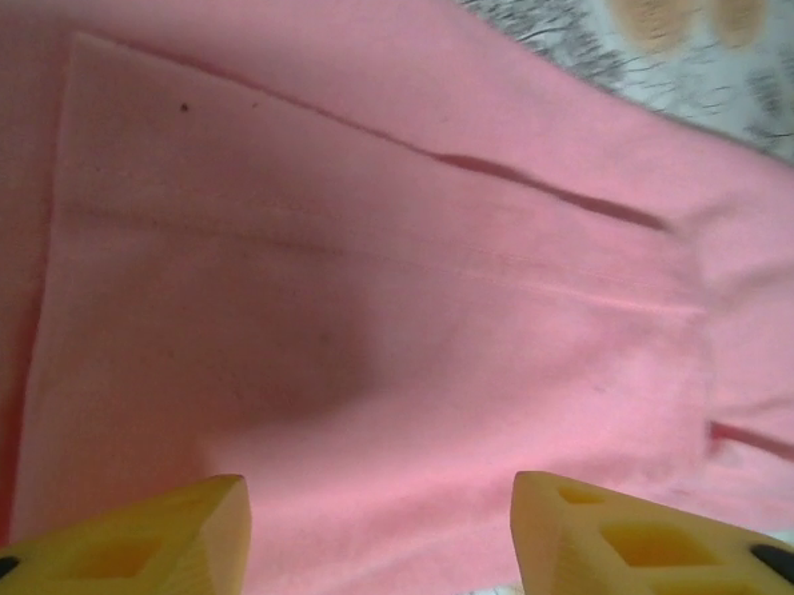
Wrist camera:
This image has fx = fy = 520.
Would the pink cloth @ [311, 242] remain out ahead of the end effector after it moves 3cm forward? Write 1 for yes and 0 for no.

1

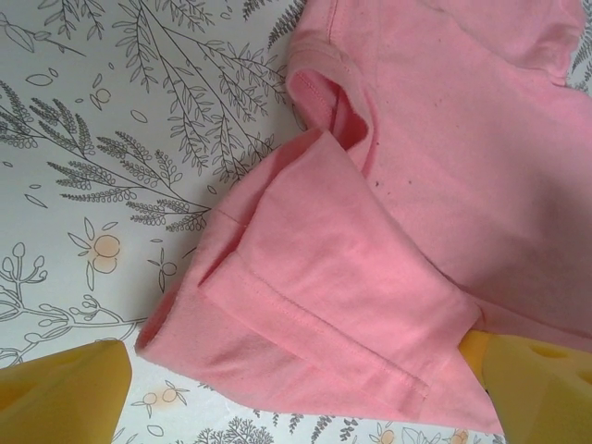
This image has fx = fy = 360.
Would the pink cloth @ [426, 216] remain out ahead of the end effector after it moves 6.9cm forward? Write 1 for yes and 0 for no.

1

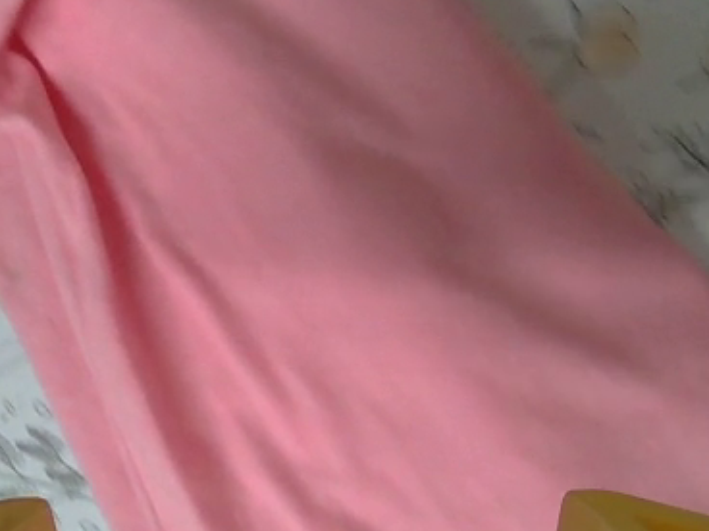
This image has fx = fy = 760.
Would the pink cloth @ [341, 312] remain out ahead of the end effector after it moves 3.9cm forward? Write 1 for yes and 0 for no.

1

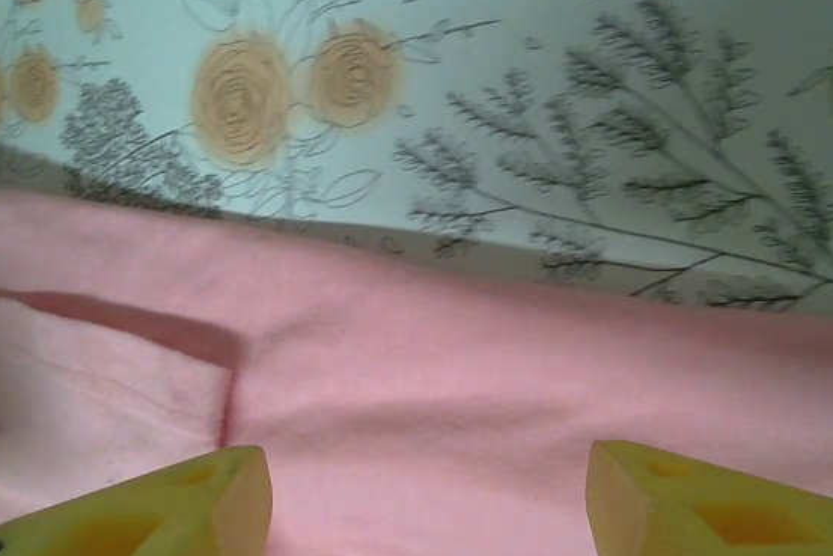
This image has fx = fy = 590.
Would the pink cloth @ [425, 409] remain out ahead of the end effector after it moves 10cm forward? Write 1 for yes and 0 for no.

0

